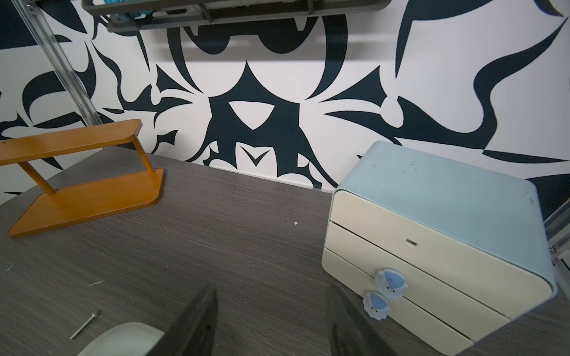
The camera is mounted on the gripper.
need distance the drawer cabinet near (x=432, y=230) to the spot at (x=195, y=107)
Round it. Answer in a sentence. They're about 53 cm apart.
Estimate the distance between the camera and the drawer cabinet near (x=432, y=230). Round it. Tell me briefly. 18 cm, roughly.
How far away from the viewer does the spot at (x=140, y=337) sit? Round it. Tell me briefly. Looks like 21 cm.
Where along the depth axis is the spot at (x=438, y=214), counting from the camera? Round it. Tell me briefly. Roughly 19 cm.
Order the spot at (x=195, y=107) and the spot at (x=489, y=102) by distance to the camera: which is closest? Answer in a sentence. The spot at (x=489, y=102) is nearer.
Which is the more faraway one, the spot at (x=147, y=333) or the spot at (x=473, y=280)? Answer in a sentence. The spot at (x=147, y=333) is the more distant one.
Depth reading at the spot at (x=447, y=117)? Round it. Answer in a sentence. I'd say 34 cm.
